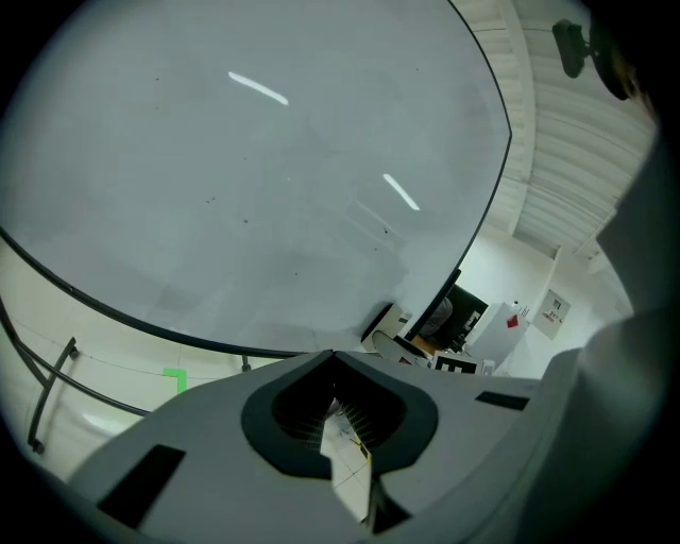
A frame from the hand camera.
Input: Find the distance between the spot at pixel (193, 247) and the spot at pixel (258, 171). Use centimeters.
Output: 10.2 cm.
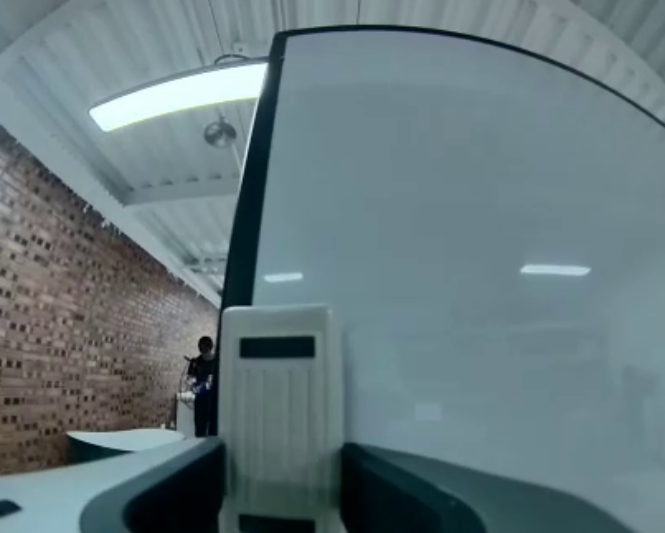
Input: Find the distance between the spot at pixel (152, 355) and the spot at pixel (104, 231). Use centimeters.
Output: 154.5 cm.
